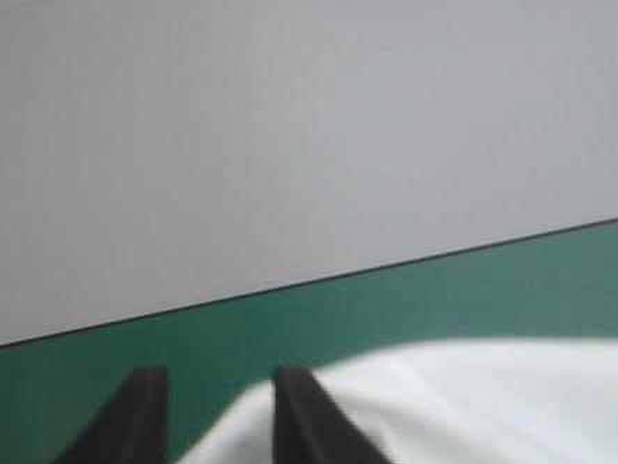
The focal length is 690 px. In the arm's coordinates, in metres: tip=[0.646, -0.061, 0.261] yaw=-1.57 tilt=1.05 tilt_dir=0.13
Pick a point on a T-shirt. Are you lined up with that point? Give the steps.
T-shirt: at (475, 449)
Spot straight below the gripper: below the picture
Gap right in the picture ~ 0.063 m
Gap up in the picture ~ 0.055 m
Picture right, in the arm's axes = (cos(yaw), sin(yaw)) = (cos(-1.57), sin(-1.57)) = (0.001, -1.000)
Picture up, in the arm's axes = (-sin(yaw), cos(yaw)) = (1.000, 0.001)
Move = gap right * picture right + gap up * picture up = 0.063 * (0.001, -1.000) + 0.055 * (1.000, 0.001) = (0.055, -0.063) m
New position = tip + move = (0.646, -0.061) + (0.055, -0.063) = (0.701, -0.124) m
Length of the move = sqrt(0.055**2 + (-0.063)**2) = 0.084 m
Lined up (within 0.02 m)? 0.084 >= 0.02, so no
